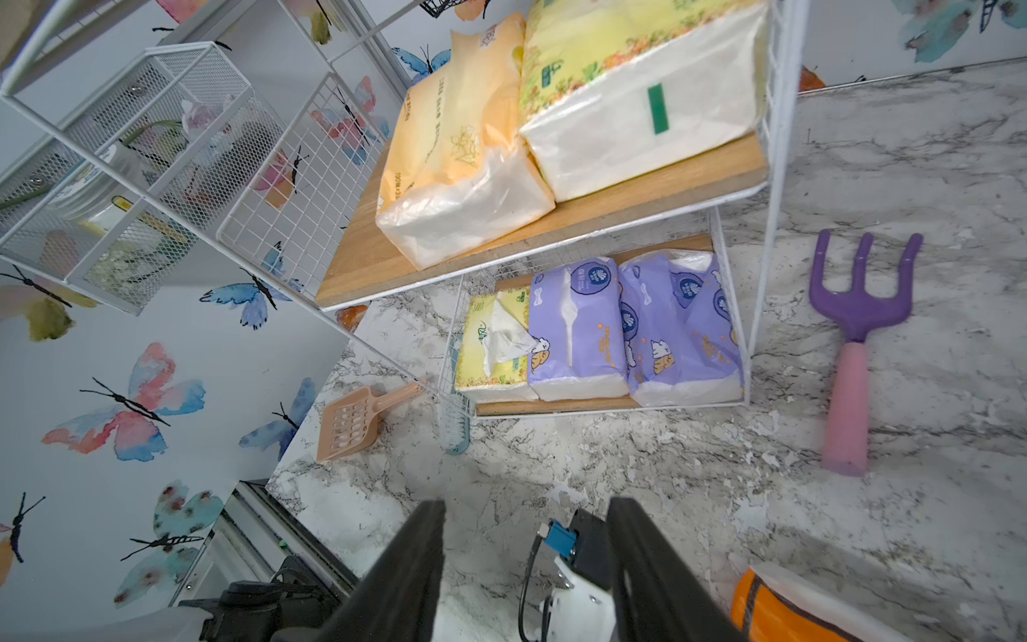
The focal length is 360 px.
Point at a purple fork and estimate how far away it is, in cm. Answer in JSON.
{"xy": [861, 313], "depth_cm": 31.9}
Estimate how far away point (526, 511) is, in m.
0.377
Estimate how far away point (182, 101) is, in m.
0.436
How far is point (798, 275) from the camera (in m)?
0.367
